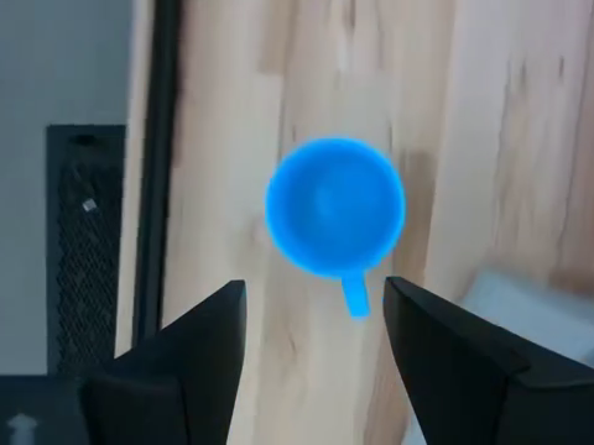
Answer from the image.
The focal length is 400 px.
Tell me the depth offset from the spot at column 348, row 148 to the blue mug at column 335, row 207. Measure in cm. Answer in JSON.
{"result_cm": 8.4}
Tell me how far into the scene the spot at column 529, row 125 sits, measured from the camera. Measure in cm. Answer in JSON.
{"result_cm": 32.1}
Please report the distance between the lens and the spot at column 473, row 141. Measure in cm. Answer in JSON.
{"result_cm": 32.6}
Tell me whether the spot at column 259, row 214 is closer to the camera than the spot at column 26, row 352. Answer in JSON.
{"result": true}
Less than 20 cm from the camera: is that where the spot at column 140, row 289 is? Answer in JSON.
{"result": false}
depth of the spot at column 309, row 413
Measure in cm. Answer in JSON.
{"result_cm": 35.3}
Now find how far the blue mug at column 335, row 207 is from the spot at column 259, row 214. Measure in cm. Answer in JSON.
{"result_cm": 6.7}
